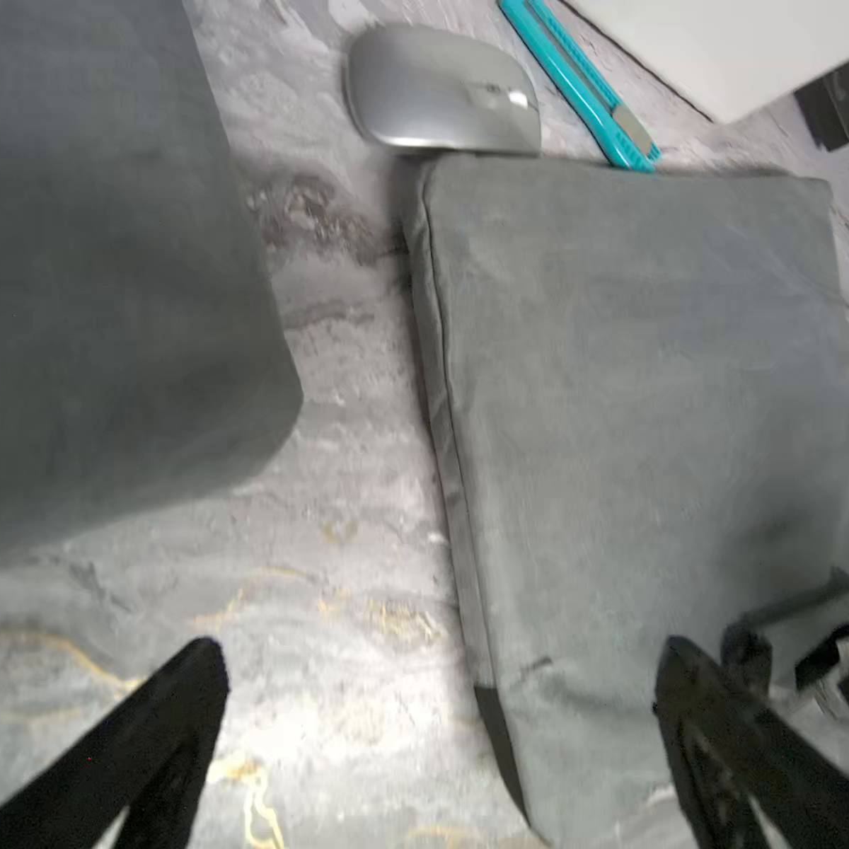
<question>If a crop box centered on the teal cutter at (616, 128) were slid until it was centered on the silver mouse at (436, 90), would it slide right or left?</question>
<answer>left</answer>
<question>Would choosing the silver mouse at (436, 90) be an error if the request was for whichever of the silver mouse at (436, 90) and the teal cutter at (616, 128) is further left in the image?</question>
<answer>no</answer>
